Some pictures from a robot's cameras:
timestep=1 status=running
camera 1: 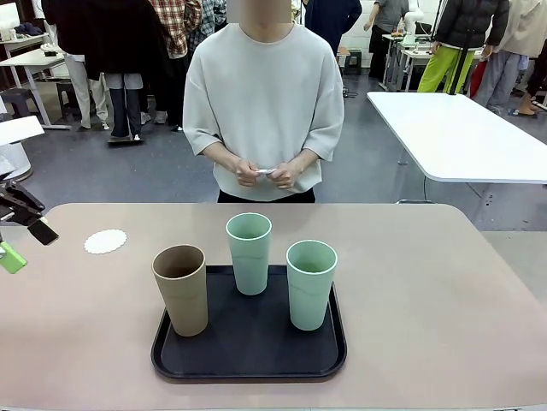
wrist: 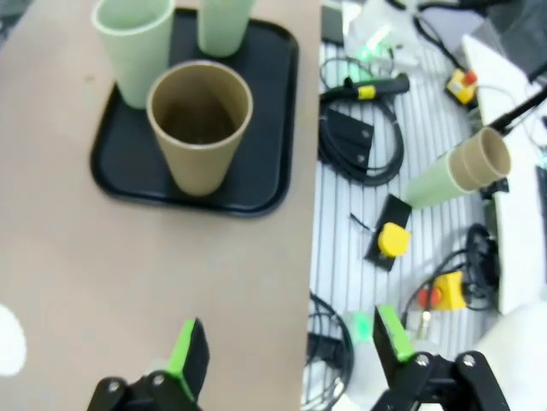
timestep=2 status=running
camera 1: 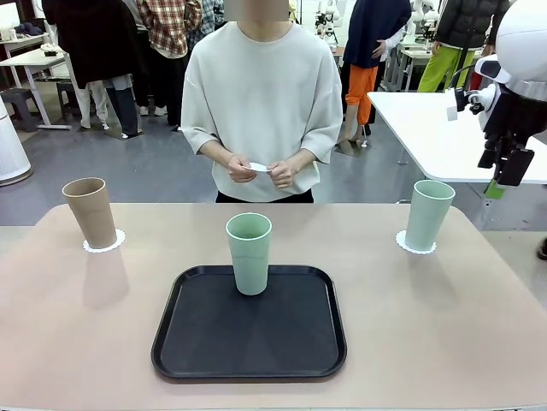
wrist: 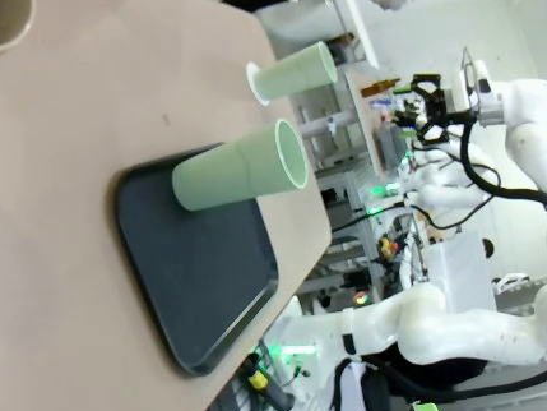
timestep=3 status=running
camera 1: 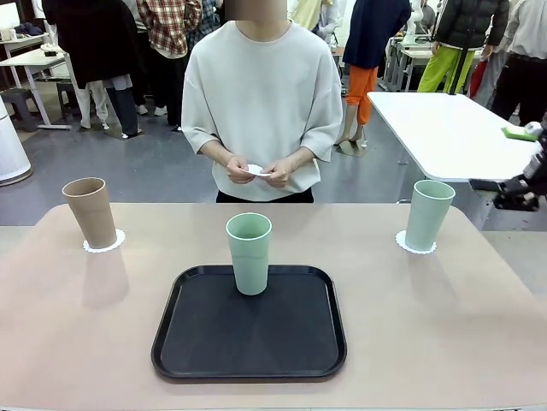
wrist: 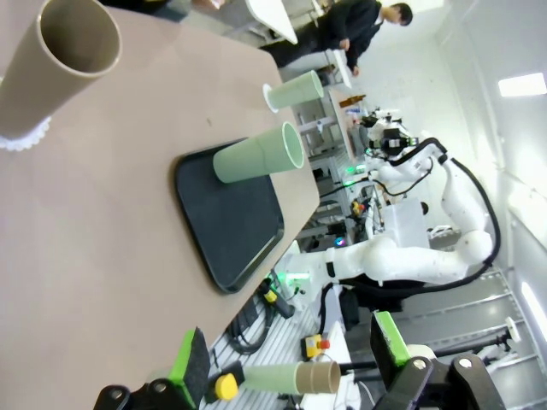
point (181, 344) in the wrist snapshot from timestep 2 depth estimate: 52.2cm
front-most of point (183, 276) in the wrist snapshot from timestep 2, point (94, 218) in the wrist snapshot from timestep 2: point (94, 218) in the wrist snapshot from timestep 2
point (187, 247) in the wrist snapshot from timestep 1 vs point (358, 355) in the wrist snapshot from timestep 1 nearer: point (187, 247) in the wrist snapshot from timestep 1
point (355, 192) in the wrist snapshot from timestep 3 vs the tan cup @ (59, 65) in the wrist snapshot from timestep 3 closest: the tan cup @ (59, 65) in the wrist snapshot from timestep 3
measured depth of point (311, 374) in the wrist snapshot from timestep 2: 105.4cm
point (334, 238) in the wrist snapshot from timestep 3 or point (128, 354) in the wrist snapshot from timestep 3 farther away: point (334, 238) in the wrist snapshot from timestep 3
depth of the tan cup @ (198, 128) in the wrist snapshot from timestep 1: 34.7cm
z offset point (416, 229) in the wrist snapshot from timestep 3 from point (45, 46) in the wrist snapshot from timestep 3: 219.9cm
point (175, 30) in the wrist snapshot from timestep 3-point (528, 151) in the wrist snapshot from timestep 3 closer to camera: point (175, 30) in the wrist snapshot from timestep 3
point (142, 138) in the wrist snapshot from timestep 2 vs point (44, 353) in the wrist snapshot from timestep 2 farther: point (142, 138) in the wrist snapshot from timestep 2
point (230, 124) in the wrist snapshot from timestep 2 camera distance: 80.3cm
